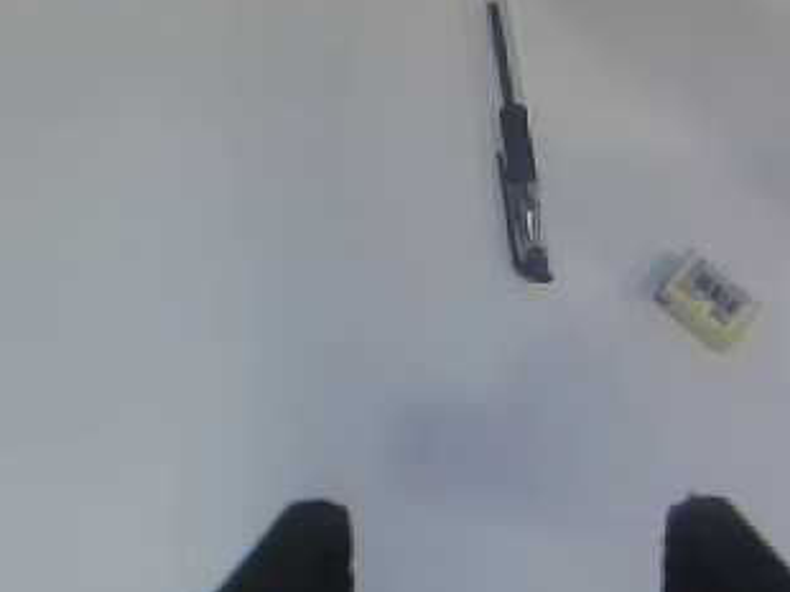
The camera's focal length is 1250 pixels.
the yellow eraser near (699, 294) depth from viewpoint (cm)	44.1
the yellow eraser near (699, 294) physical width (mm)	23
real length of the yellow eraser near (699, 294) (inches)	1.3
